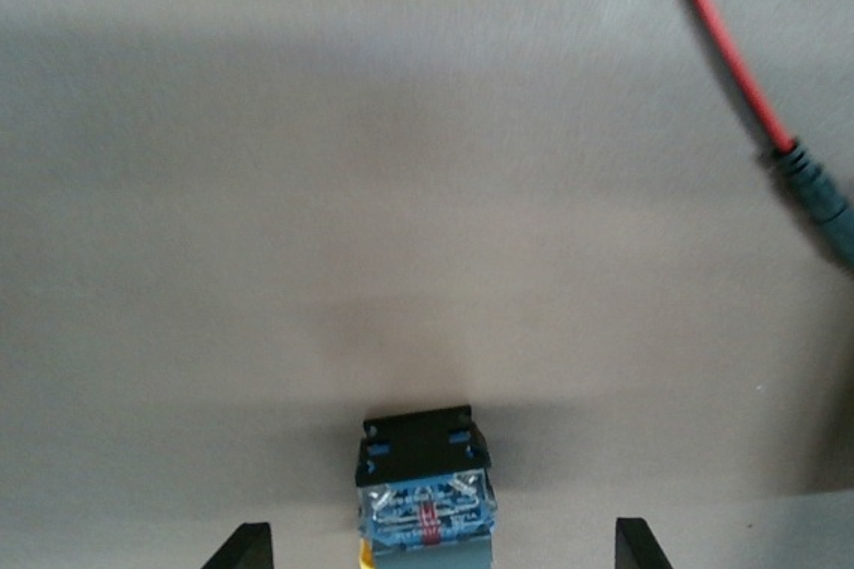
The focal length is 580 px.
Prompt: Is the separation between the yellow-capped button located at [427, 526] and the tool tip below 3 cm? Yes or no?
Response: Yes

